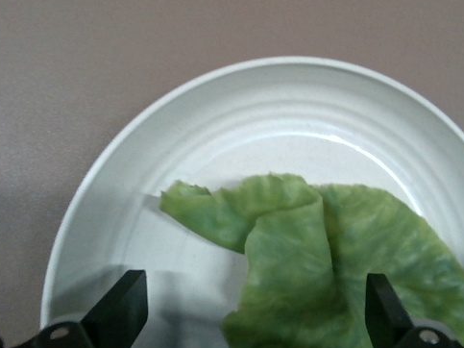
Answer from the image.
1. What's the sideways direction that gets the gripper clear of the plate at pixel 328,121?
left
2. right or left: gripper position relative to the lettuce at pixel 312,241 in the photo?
left
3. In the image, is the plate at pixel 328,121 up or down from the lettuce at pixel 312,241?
up
